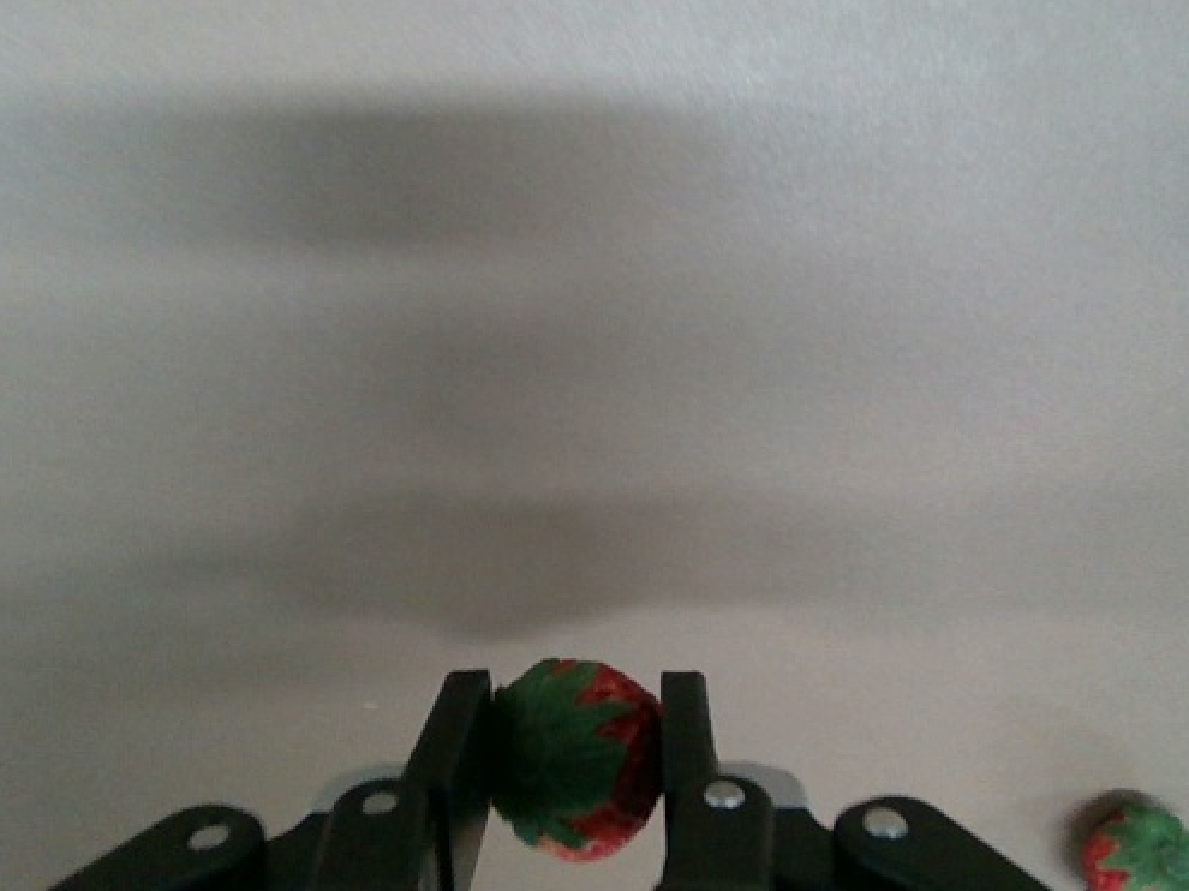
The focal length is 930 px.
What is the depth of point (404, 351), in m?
0.22
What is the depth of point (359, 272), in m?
0.21
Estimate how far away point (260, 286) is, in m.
0.21
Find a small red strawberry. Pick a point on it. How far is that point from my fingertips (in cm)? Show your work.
Where the fingertips would meet: pixel (576, 716), depth: about 16.4 cm
Small red strawberry: pixel (575, 728), depth: about 15.5 cm
Forward = object depth - fingertip depth = 15.5 - 16.4 = -0.9 cm
Right of the fingertips: about 0.0 cm
Down from the fingertips: about -0.1 cm
Distance = sqrt(forward^2 + right^2 + down^2) = sqrt((-0.9)^2 + 0.0^2 + (-0.1)^2) = 0.9 cm
